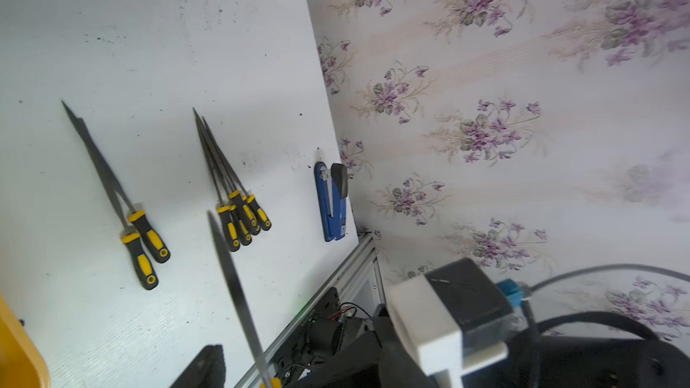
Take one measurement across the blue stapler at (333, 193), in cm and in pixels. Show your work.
Physical size ≈ 13.8 cm
Edge pixels: (330, 169), (340, 238)
Size in pixels = √((340 - 330)² + (238 - 169)²) = 70 px
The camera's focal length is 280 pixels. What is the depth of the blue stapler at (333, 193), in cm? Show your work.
Distance = focal length × physical size / size in pixels = 280 × 13.8 / 70 = 55.2 cm
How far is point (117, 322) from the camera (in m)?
0.290
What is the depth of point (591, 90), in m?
0.446
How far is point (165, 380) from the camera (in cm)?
32.6
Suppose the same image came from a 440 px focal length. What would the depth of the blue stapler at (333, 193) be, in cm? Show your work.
Distance = focal length × physical size / size in pixels = 440 × 13.8 / 70 = 86.7 cm
